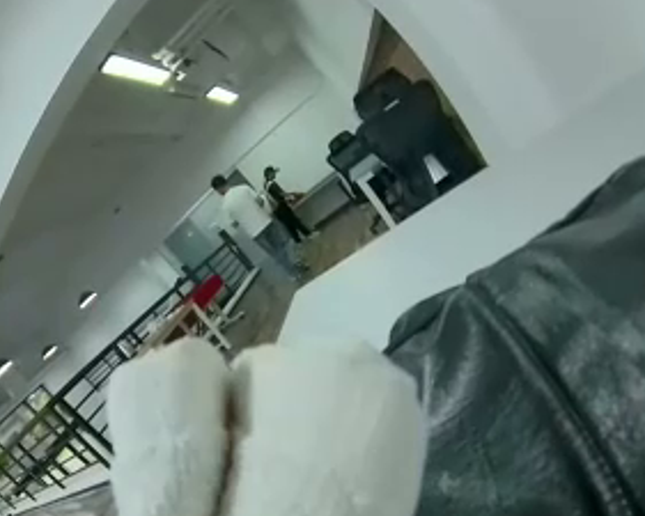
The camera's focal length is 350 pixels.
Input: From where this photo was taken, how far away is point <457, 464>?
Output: Approx. 13.9 cm.
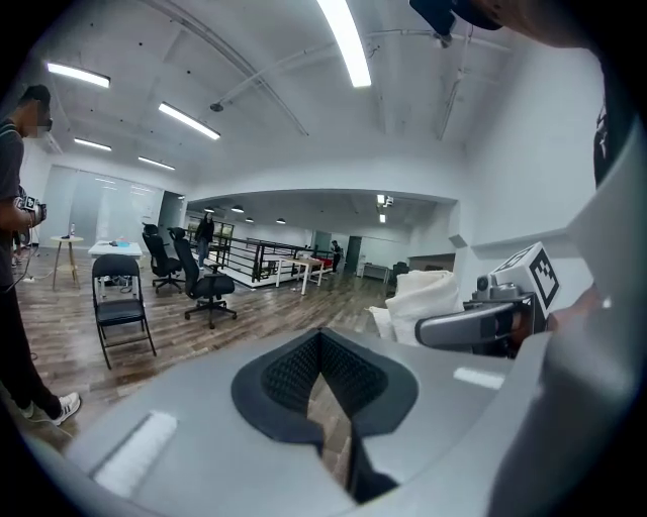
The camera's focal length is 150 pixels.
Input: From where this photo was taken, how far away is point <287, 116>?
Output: Approx. 214.3 cm.
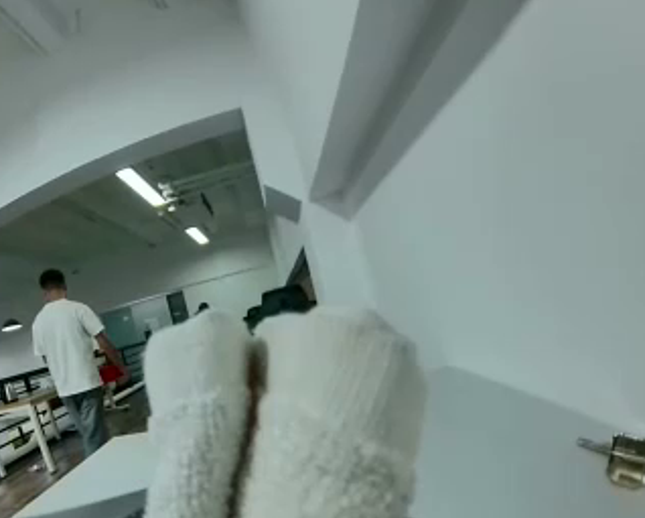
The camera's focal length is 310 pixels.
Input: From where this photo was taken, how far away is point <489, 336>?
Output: Approx. 65.7 cm.
